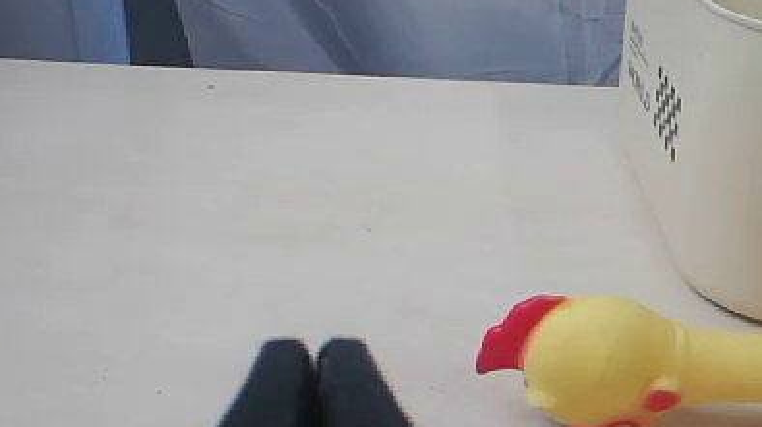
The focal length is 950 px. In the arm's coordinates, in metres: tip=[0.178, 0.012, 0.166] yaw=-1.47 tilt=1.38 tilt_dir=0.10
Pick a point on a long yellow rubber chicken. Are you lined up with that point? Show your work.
Long yellow rubber chicken: pixel (608, 364)
Spot straight below the gripper: below the image
Gap right in the image ≈ 0.108 m
Gap up in the image ≈ 0.174 m
Image right, in the arm's axes = (cos(yaw), sin(yaw)) = (cos(-1.47), sin(-1.47)) = (0.101, -0.995)
Image up, in the arm's axes = (-sin(yaw), cos(yaw)) = (0.995, 0.101)
Move = gap right * image right + gap up * image up = 0.108 * (0.101, -0.995) + 0.174 * (0.995, 0.101) = (0.184, -0.090) m
Goal = tip + move = (0.178, 0.012) + (0.184, -0.090) = (0.362, -0.078) m
Length of the move = sqrt(0.184^2 + (-0.090)^2) = 0.205 m
Lined up (within 0.02 m)? 0.205 >= 0.02, so no
